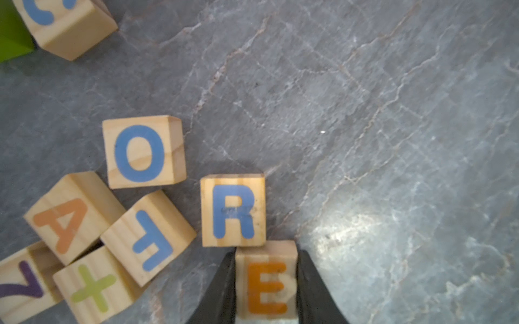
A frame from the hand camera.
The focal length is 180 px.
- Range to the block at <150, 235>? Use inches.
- 3.3 in
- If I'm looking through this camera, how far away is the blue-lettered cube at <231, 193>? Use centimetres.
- 8.2 cm
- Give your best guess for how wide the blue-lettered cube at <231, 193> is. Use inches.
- 1.1 in
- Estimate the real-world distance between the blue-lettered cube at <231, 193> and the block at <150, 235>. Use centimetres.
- 4.2 cm
